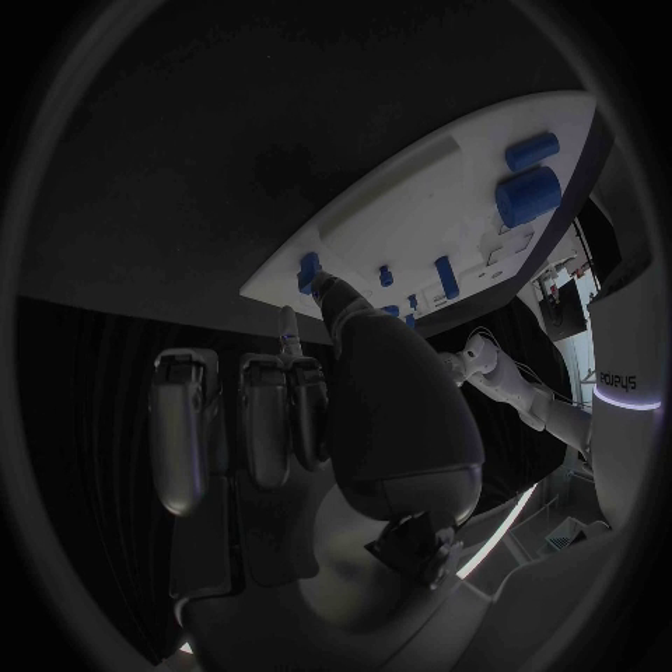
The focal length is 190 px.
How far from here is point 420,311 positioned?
0.402 metres

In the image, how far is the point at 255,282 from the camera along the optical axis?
0.592 feet

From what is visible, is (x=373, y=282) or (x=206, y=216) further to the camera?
(x=373, y=282)

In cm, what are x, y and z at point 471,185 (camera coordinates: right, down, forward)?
(11.6, -10.0, 11.2)

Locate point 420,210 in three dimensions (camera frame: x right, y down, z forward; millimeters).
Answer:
(66, -74, 119)

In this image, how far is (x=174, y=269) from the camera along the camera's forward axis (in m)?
0.135

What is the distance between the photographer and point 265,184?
0.336ft

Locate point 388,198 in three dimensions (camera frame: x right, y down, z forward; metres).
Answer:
(0.037, -0.071, 0.107)

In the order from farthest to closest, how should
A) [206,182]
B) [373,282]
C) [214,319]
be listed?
[214,319]
[373,282]
[206,182]

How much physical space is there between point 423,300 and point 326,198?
0.280m

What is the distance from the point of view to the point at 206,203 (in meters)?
0.099

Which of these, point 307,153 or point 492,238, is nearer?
point 307,153

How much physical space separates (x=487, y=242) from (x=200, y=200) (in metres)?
0.288

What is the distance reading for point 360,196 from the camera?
11.4 cm

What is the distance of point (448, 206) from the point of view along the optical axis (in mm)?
117

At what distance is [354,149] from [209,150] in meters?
0.086

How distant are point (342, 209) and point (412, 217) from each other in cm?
5.4

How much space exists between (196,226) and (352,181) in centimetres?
11.7

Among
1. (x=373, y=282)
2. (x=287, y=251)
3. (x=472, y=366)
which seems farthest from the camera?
(x=472, y=366)

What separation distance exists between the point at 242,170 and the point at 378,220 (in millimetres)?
95

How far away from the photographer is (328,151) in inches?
3.68

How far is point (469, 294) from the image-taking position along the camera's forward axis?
0.357 metres
